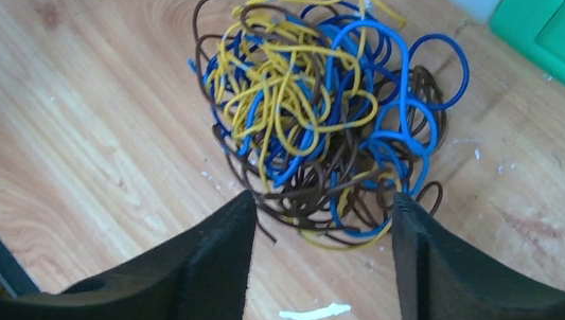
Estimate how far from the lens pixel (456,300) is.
Around 6.0 cm.
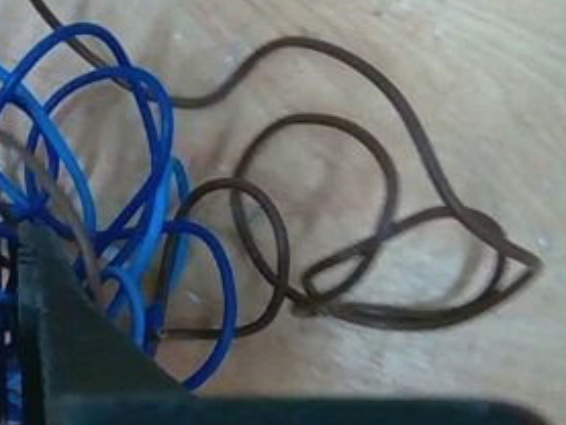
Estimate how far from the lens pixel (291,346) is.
Around 15.7 cm.
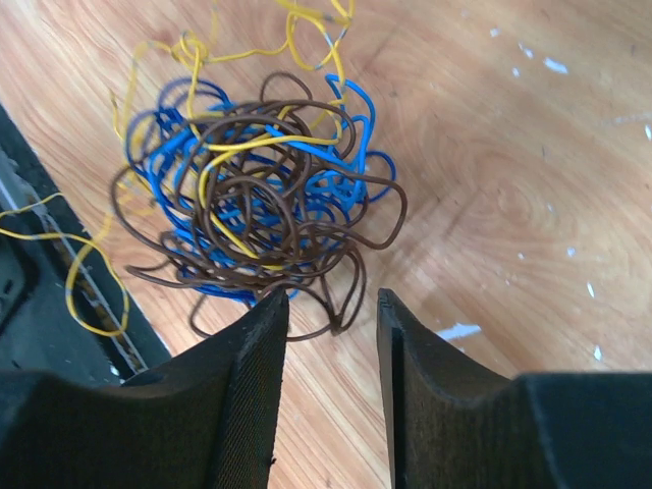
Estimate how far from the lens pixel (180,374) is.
Around 7.8 cm.
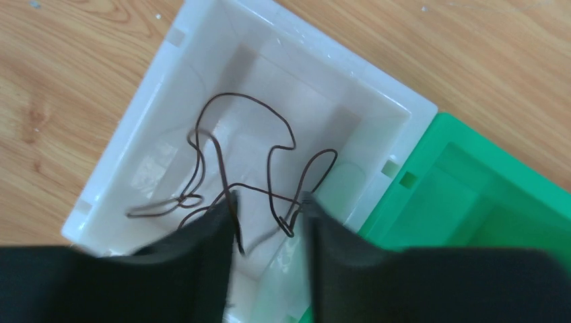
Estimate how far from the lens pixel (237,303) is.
Around 18.6 cm.
